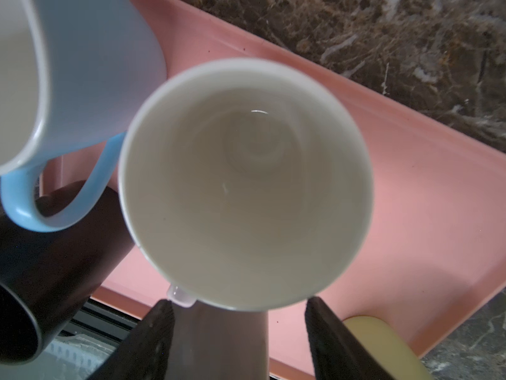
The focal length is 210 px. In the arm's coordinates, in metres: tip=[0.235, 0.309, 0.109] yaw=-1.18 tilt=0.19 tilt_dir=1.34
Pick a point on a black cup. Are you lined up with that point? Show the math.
Black cup: pixel (17, 279)
Going straight down, the gripper lands at: (254, 209)
Gap right in the image ≈ -0.117 m
Gap up in the image ≈ 0.000 m
Image right, in the arm's axes = (cos(yaw), sin(yaw)) = (cos(-1.18), sin(-1.18)) = (0.381, -0.925)
Image up, in the arm's axes = (-sin(yaw), cos(yaw)) = (0.925, 0.381)
Move = gap right · image right + gap up · image up = -0.117 · (0.381, -0.925) + 0.000 · (0.925, 0.381) = (-0.045, 0.108) m
New position = tip + move = (0.235, 0.309) + (-0.045, 0.108) = (0.190, 0.417) m
Length of the move = √((-0.045)² + 0.108²) = 0.117 m
Lined up (within 0.02 m)? 0.117 ≥ 0.02, so no
